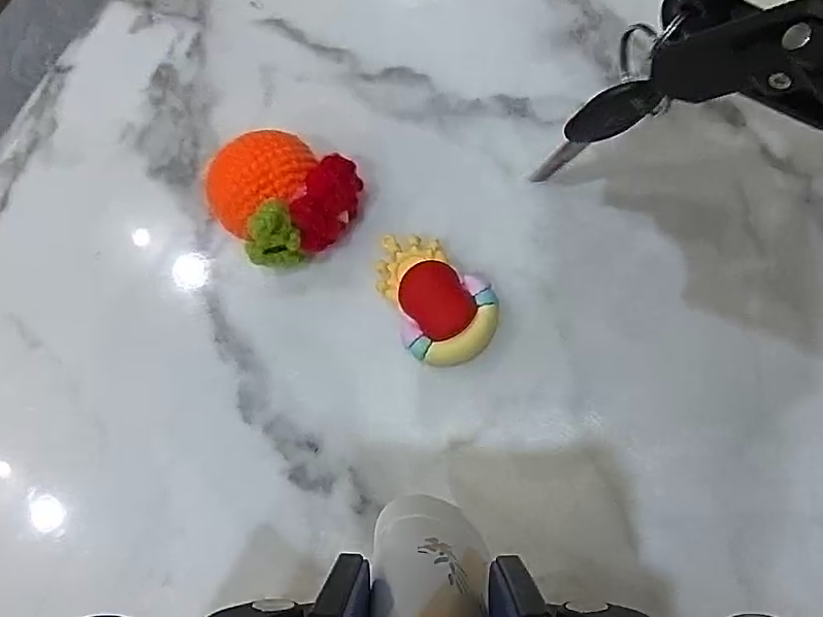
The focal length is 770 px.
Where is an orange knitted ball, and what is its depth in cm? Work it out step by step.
Location: (261, 165)
Edges: (211, 209), (299, 138)
Size in the image = sqrt((299 - 211)^2 + (209 - 138)^2) = 113 px
True size ≈ 4.0 cm
Depth = focal length * true size / size in the image = 770 * 4.0 / 113 = 27.3 cm
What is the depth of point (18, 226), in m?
0.304
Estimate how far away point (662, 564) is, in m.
0.255
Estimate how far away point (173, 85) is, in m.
0.304
